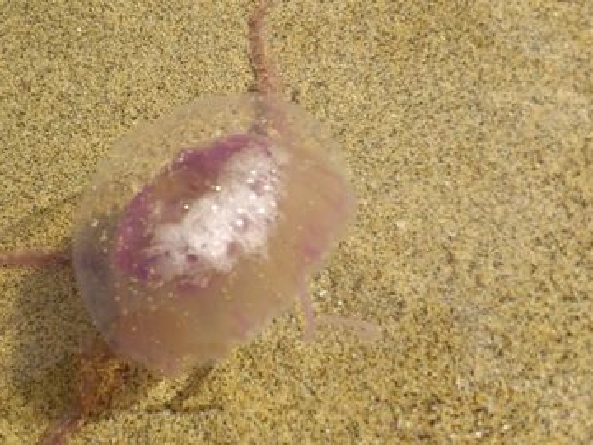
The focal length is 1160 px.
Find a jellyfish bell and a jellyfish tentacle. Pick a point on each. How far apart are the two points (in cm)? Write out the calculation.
Jellyfish bell: at (208, 229), depth: about 22.1 cm
Jellyfish tentacle: at (30, 257), depth: about 27.5 cm
Gap in the image plane: about 4.3 cm
Depth gap = 27.5 - 22.1 = 5.4 cm
Total distance = sqrt(gap in the image plane^2 + depth gap^2) = sqrt(4.3^2 + 5.4^2) = 6.9 cm
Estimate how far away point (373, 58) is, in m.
0.29
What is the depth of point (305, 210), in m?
0.23
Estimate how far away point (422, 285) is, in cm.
26.3
